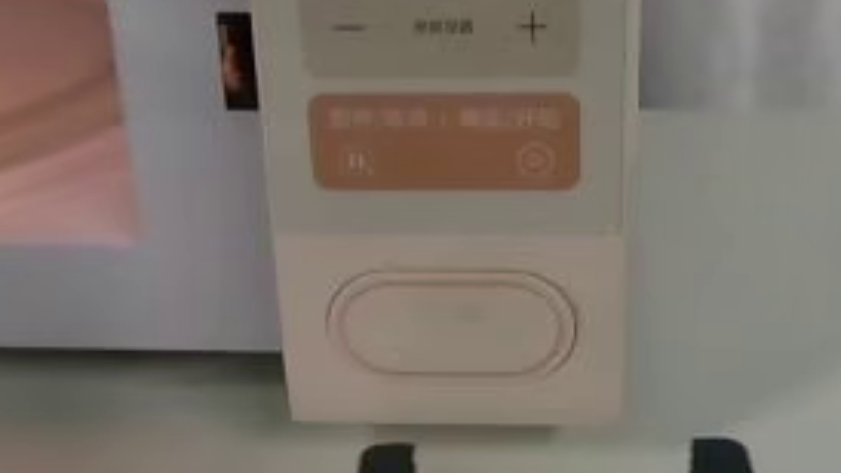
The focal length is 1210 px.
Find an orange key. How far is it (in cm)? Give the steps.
Position in the image: (449, 139)
Endpoints: (311, 142), (578, 142)
Apparent size = 578 - 311 = 267 px
Actual size ~ 5.8 cm
Depth = focal length * actual size / apparent size = 1210 * 5.8 / 267 = 26.3 cm
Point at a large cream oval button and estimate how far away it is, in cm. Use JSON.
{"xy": [455, 327], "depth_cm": 28.1}
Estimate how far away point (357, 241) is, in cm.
27.4
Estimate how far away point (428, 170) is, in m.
0.27
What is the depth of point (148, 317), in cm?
28.6
